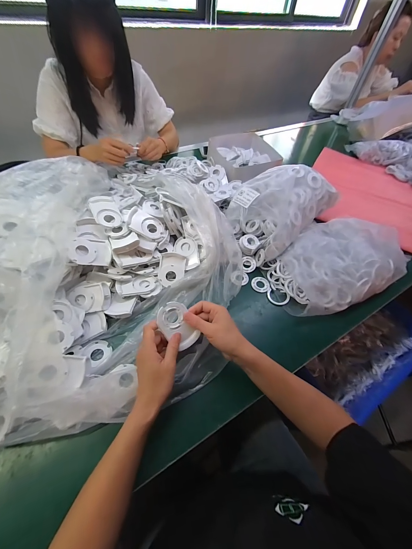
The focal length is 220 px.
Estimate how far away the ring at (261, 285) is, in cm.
55.3
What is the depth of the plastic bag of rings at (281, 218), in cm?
61.7
